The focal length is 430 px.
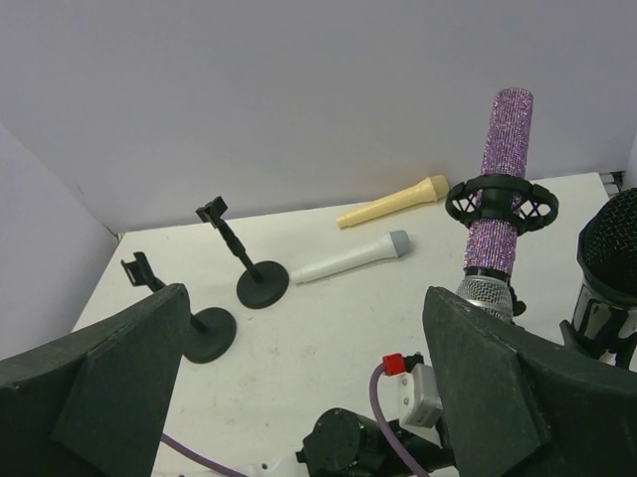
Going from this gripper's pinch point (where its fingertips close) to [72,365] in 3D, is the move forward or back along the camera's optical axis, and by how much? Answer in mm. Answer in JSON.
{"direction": "back", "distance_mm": 72}

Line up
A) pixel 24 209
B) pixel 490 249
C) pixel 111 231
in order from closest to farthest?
1. pixel 490 249
2. pixel 24 209
3. pixel 111 231

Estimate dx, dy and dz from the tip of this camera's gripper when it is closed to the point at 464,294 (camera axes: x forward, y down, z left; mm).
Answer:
(220, 30, -129)

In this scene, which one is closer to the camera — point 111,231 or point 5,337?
point 5,337

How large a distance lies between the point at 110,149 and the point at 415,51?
66.7 centimetres

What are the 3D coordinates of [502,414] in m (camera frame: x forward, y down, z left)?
(0.088, 0.036, -0.038)

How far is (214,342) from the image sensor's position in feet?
2.627

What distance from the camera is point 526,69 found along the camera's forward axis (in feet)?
2.253

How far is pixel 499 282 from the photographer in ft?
1.198

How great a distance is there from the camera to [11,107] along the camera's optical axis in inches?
34.66

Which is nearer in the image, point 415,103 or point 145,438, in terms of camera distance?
point 145,438

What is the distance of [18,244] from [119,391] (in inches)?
40.31

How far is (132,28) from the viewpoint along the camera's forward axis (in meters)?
0.718

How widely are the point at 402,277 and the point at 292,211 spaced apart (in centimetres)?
33.7

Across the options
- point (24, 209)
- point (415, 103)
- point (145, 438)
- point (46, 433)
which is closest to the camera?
point (46, 433)

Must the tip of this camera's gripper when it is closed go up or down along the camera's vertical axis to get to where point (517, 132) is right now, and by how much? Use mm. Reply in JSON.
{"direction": "up", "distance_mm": 116}

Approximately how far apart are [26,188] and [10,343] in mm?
338

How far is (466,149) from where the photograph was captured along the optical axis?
0.818 meters

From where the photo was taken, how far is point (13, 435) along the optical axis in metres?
0.061

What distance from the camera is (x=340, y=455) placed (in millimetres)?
398

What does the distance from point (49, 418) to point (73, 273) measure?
1.124 metres

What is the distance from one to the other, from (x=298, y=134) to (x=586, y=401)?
2.675 feet

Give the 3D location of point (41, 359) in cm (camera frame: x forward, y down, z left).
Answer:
(8.1, 2.3, 5.3)

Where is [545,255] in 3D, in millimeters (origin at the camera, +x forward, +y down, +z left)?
(724, 29, -380)

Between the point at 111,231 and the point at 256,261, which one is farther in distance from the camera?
the point at 111,231

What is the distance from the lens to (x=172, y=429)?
0.726 meters

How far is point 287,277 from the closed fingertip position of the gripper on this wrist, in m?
0.716
